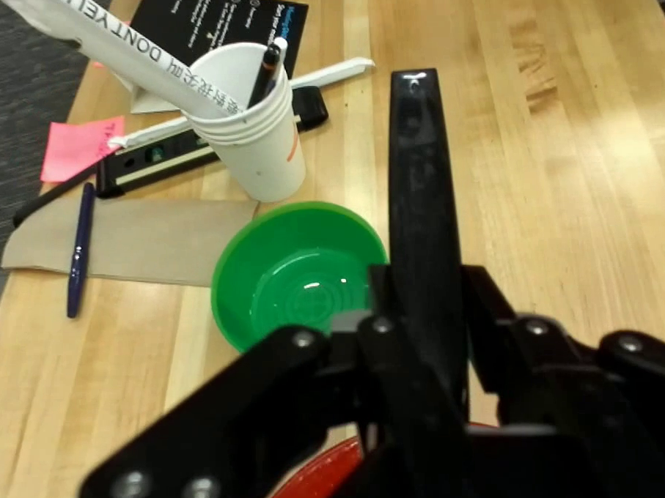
Operator: Please tell me the depth of the green bowl at column 296, row 280 as seen from the camera.
Robot: approximately 15.8 inches
Operator: Report the depth value at the spoon handle at column 418, row 164.
Robot: approximately 6.6 inches
Operator: Of the white paper cup at column 267, row 156 and the point at column 211, row 2, which lies nearer to the camera?
Robot: the white paper cup at column 267, row 156
Operator: Depth comparison between the point at column 542, row 160 and the point at column 630, row 271: which is farther?
Robot: the point at column 542, row 160
Operator: Which is closer to the camera if you compare the point at column 559, row 359 and the point at column 13, row 69?
Robot: the point at column 559, row 359
Operator: Let me know the depth of the point at column 4, row 189.
Robot: approximately 83.1 inches
